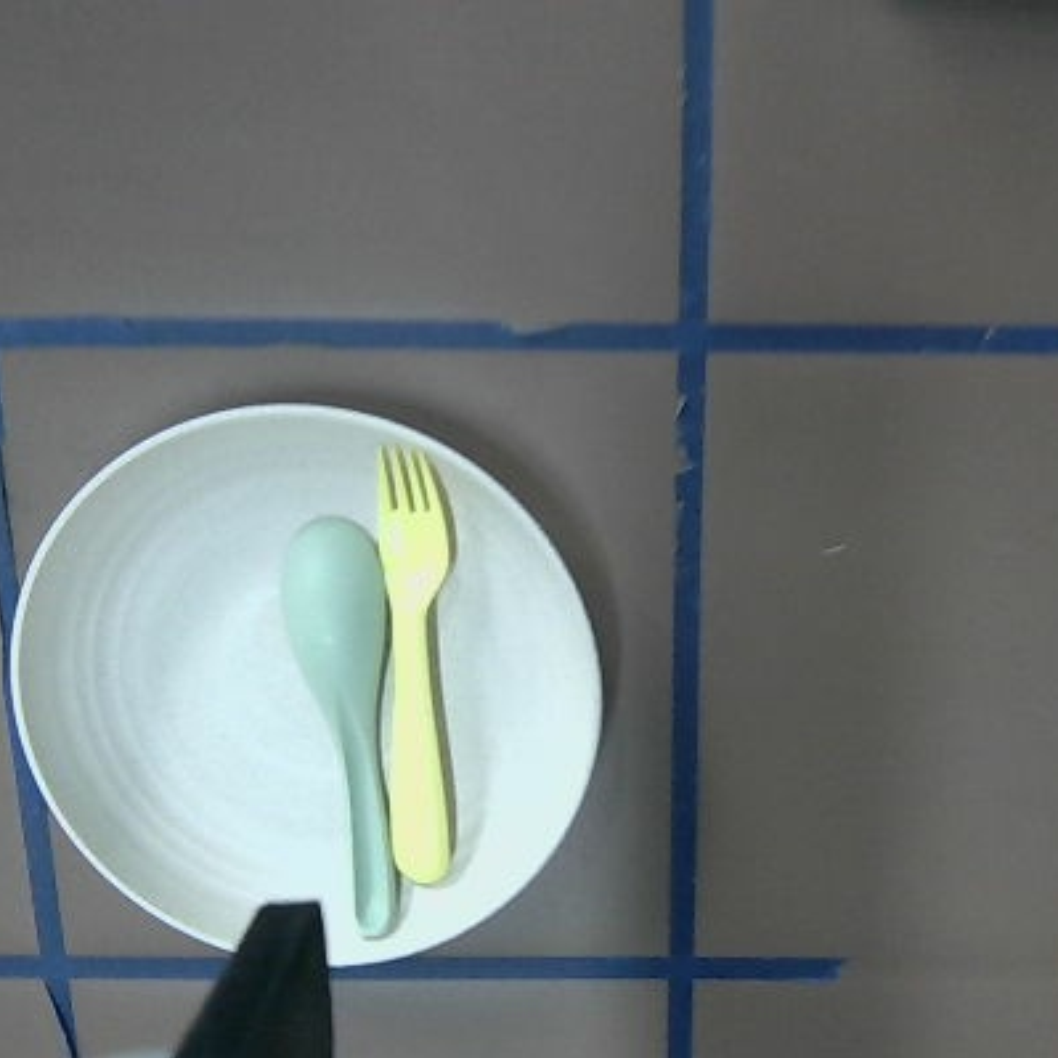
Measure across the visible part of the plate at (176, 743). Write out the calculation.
True size: about 20.0 cm
Edge pixels: (14, 641), (600, 722)
Size in pixels = sqrt((600 - 14)^2 + (722 - 641)^2) = 592 px
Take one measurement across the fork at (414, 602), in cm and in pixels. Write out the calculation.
True size: about 15.2 cm
Edge pixels: (414, 452), (414, 881)
Size in pixels = 881 - 452 = 429 px
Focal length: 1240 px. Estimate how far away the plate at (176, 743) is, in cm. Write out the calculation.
Distance from the camera = focal length * true size / size in pixels = 1240 * 20.0 / 592 = 41.9 cm
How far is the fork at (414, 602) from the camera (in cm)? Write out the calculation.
Distance from the camera = focal length * true size / size in pixels = 1240 * 15.2 / 429 = 43.9 cm
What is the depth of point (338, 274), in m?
0.407
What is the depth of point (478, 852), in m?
0.452
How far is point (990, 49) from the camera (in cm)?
39.2
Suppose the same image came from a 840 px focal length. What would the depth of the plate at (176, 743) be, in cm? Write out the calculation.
Distance from the camera = focal length * true size / size in pixels = 840 * 20.0 / 592 = 28.4 cm
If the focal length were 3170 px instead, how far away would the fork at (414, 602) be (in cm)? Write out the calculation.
Distance from the camera = focal length * true size / size in pixels = 3170 * 15.2 / 429 = 112.3 cm
